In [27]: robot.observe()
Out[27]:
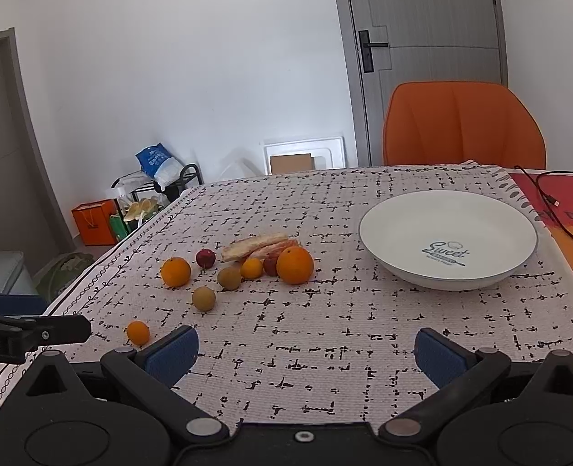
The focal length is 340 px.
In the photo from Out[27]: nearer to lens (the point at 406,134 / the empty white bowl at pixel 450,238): the empty white bowl at pixel 450,238
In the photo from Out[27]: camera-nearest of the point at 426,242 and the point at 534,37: the point at 426,242
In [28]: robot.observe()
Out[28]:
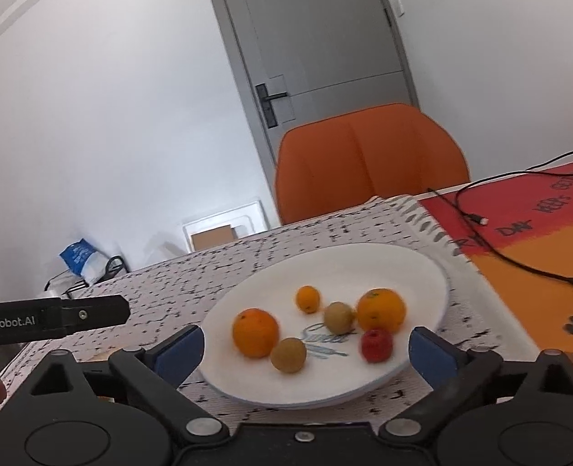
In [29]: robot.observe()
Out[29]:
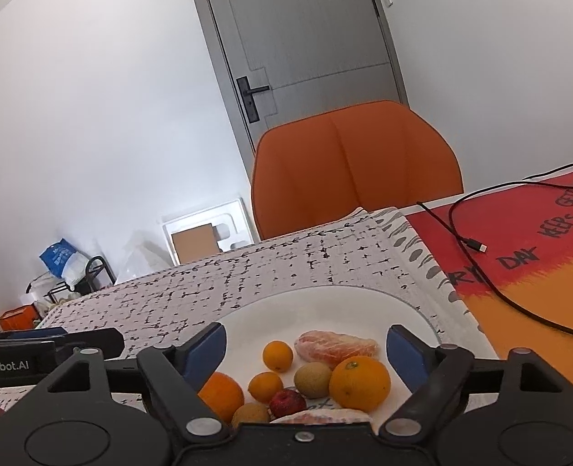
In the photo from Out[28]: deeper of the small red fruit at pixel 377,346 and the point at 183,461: the small red fruit at pixel 377,346
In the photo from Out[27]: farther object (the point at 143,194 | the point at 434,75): the point at 143,194
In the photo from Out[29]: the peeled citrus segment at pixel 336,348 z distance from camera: 23.5 cm
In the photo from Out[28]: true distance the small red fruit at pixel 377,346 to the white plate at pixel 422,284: 6.9 cm
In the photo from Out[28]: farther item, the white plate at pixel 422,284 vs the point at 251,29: the point at 251,29
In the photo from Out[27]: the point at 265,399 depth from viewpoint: 24.1 cm
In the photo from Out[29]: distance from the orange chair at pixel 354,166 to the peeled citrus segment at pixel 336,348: 60.4 cm
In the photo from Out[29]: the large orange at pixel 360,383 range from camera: 18.6 cm
